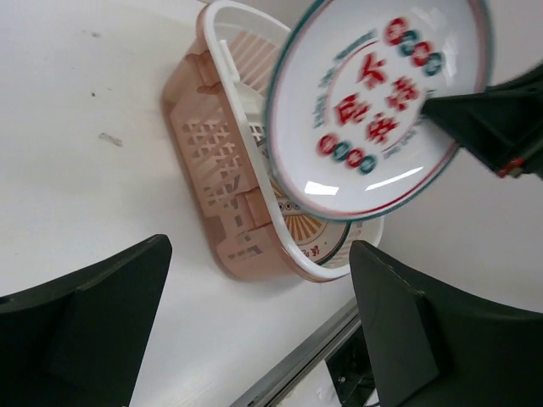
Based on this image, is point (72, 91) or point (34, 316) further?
point (72, 91)

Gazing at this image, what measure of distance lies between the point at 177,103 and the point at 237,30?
5.83 inches

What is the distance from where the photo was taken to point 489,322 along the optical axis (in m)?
0.054

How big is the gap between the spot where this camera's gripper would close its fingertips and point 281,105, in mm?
109

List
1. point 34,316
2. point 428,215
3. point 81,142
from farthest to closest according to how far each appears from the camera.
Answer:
point 428,215, point 81,142, point 34,316

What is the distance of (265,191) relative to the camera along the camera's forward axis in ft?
1.232

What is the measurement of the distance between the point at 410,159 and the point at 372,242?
24.5 cm

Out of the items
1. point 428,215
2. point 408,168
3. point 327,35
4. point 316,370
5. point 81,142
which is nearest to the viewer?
point 327,35

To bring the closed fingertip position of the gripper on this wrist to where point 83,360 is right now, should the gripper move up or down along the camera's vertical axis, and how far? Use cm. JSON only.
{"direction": "down", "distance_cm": 2.3}

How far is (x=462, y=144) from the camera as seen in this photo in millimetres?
286

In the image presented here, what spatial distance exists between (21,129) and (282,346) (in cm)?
46.0

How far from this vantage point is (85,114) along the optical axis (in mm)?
425

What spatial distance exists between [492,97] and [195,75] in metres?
0.305

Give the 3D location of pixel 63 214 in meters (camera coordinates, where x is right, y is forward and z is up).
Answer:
(-0.232, 0.368, -0.008)

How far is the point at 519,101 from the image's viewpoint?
261 mm

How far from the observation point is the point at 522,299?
0.710m

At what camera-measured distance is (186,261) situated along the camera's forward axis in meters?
0.459

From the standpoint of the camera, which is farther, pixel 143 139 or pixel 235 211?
pixel 143 139

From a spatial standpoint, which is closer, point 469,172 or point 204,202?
point 204,202

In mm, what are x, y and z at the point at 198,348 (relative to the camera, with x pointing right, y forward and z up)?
(-95, 429, -183)

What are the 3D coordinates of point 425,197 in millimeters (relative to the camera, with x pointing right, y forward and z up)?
(370, 797, 23)

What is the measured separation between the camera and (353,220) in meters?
0.295

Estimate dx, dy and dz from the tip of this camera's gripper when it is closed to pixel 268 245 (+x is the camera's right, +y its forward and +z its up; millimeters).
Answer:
(2, 246, -29)

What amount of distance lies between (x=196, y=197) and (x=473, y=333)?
0.475 meters

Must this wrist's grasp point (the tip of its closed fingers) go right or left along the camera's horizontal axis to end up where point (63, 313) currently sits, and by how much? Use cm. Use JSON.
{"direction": "left", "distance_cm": 4.2}

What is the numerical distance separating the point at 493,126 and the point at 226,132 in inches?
10.82

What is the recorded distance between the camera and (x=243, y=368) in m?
0.468
